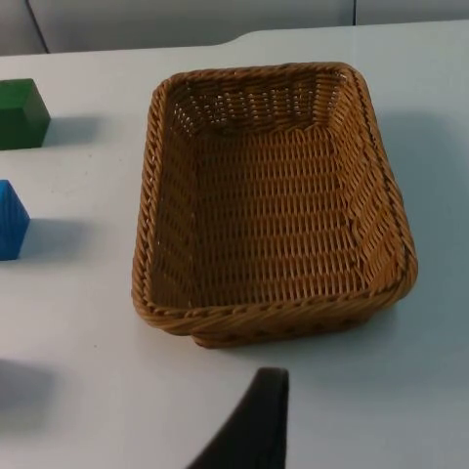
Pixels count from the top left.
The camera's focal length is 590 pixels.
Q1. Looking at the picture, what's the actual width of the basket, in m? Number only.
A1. 0.199

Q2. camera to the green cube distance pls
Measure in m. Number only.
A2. 0.578

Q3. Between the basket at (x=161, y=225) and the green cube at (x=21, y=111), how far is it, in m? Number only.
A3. 0.237

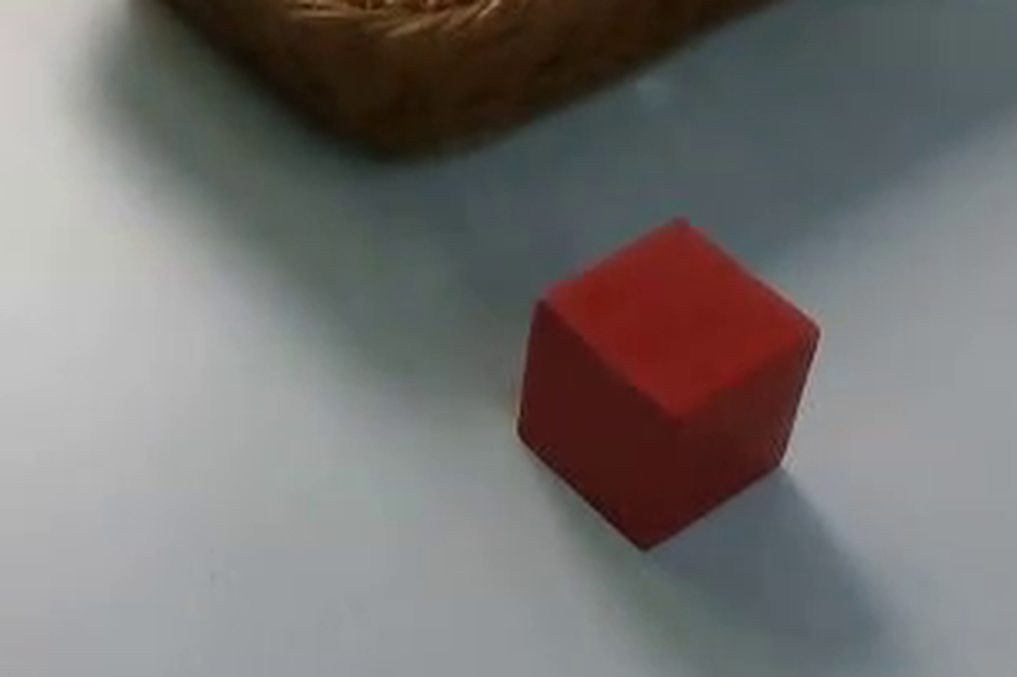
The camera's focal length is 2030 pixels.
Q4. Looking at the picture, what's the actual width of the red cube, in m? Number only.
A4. 0.072

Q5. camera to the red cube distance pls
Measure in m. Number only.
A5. 0.466

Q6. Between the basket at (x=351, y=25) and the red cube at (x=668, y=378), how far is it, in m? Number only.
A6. 0.131

